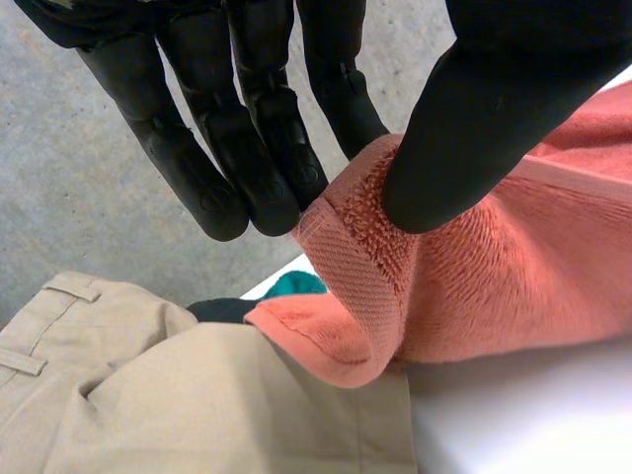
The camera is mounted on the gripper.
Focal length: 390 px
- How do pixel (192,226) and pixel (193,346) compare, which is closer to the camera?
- Pixel (193,346).
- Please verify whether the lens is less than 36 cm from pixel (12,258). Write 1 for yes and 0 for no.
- 0
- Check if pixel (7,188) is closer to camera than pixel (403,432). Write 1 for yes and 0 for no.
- 0
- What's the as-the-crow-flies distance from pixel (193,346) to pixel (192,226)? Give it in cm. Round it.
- Approx. 39 cm.
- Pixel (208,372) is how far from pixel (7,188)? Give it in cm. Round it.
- Approx. 48 cm.
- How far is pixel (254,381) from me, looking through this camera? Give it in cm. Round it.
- Approx. 23 cm.
